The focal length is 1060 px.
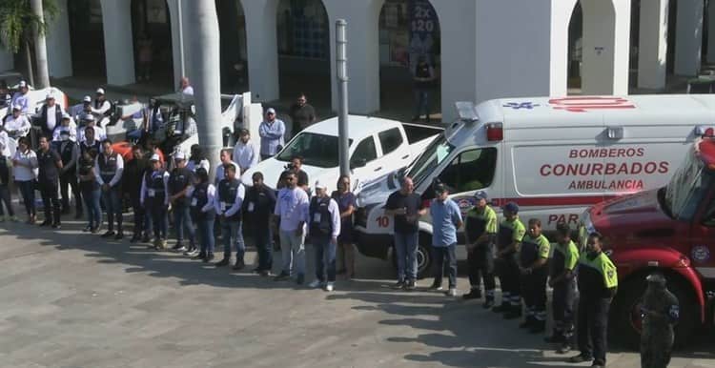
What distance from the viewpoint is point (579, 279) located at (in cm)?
1129

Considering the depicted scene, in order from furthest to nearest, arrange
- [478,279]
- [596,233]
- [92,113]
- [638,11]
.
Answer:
1. [638,11]
2. [92,113]
3. [478,279]
4. [596,233]

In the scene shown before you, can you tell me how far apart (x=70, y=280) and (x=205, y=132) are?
3465 millimetres

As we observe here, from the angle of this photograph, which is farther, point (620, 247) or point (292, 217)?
point (292, 217)

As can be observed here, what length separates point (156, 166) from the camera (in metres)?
16.5

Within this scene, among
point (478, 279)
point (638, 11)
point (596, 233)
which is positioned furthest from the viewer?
point (638, 11)

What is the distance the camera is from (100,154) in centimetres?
1723

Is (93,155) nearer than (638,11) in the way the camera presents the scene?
Yes

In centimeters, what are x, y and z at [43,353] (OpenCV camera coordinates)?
(-377, 203, 1270)

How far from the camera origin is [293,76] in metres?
31.9

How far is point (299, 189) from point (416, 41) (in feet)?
50.7

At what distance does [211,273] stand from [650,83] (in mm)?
14937

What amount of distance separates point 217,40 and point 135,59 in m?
15.0

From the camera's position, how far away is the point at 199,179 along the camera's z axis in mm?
15781

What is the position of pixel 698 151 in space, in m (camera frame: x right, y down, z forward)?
(3.86, -0.37, 11.98)

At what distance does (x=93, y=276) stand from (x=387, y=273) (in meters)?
4.32

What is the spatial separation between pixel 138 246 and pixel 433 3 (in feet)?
32.6

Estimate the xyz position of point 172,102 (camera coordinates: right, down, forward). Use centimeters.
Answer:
(-359, -158, 2048)

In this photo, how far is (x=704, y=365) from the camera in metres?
11.4

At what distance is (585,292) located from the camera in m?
11.2

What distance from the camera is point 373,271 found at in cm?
1537

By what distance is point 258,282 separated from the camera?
15.0 meters

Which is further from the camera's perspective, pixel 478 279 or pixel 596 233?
pixel 478 279
